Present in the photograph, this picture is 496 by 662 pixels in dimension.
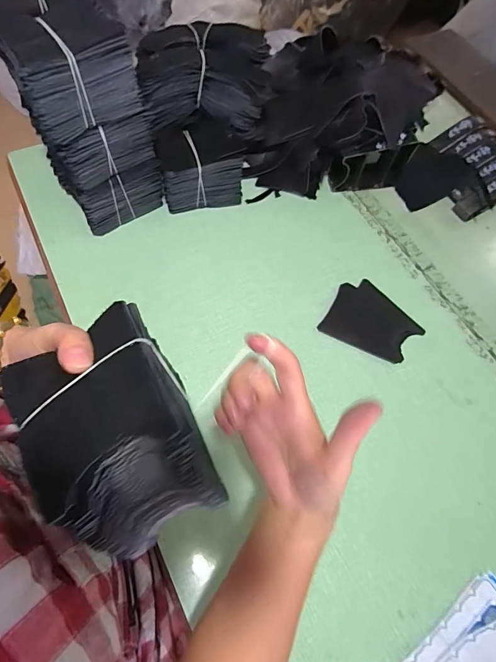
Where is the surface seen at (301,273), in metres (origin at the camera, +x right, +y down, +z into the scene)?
(0.084, -0.092, 0.605)

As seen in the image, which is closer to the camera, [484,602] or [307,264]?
[484,602]

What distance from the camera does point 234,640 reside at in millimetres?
295

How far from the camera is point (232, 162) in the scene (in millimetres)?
582

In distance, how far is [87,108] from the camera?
0.436m

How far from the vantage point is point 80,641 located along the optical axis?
196 millimetres

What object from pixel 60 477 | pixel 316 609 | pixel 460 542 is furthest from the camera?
pixel 460 542

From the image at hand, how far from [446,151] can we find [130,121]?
0.552 m

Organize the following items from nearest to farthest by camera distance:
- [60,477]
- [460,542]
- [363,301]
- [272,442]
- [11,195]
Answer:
[60,477] → [272,442] → [460,542] → [363,301] → [11,195]

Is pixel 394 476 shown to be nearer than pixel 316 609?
No

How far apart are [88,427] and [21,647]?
102mm

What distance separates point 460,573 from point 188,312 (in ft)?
1.507

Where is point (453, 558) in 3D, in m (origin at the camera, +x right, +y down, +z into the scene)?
(0.236, 0.262, 0.454)

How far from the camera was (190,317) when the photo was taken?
0.551 m

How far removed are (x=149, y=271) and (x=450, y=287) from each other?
477 millimetres

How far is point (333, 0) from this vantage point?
173.7cm

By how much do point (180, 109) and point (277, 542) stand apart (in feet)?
2.017

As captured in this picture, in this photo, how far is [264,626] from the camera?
291 millimetres

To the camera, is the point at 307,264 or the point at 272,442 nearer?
the point at 272,442

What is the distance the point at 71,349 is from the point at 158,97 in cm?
48.9

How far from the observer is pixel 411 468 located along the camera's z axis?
19.32 inches

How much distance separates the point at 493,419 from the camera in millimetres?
532

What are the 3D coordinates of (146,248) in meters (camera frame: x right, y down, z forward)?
(-0.162, -0.132, 0.599)
